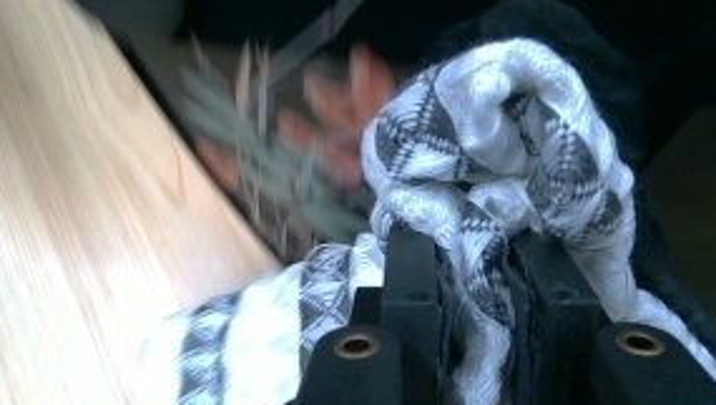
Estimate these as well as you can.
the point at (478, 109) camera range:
8 cm
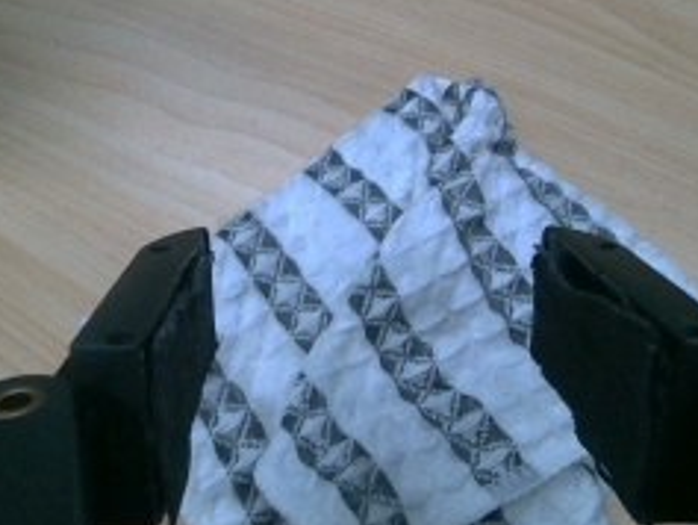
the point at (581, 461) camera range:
16 cm
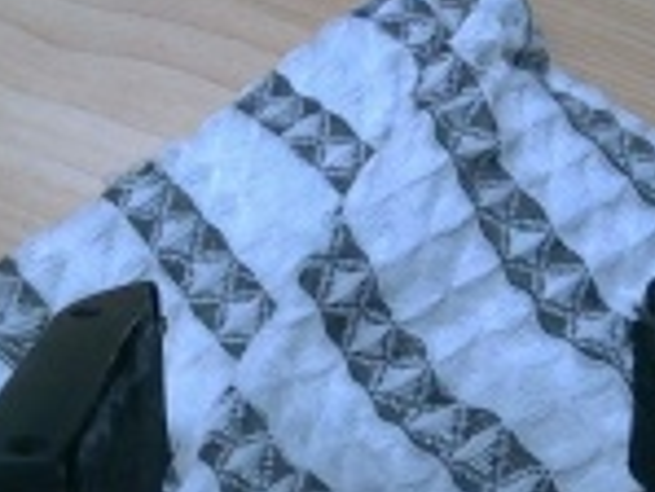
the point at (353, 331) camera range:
17 cm
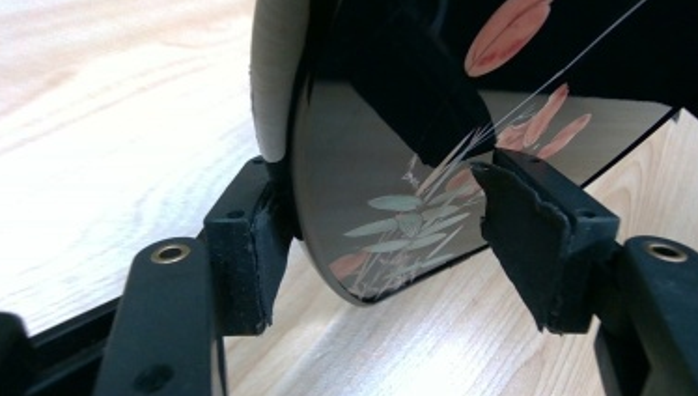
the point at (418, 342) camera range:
17 cm
